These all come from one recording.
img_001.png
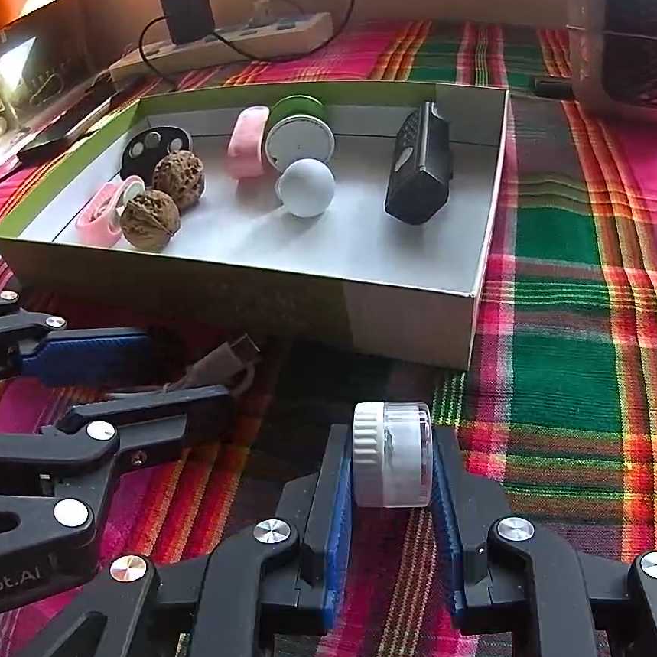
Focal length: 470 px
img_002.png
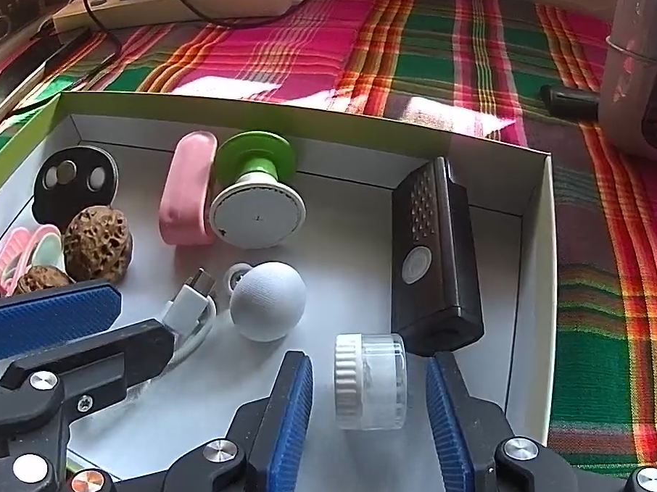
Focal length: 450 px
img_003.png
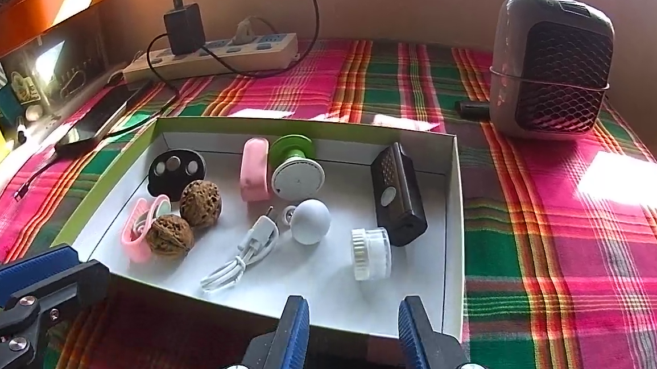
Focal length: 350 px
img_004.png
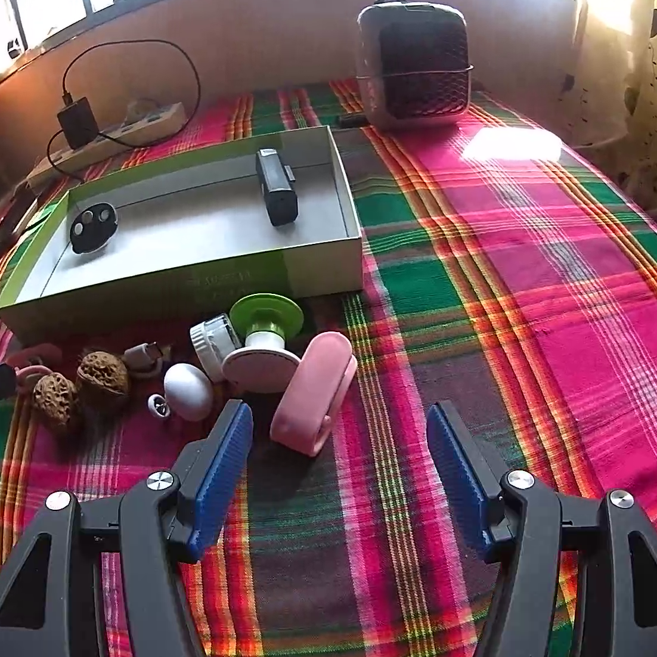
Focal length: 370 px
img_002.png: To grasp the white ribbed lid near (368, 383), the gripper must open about 1.9 cm.
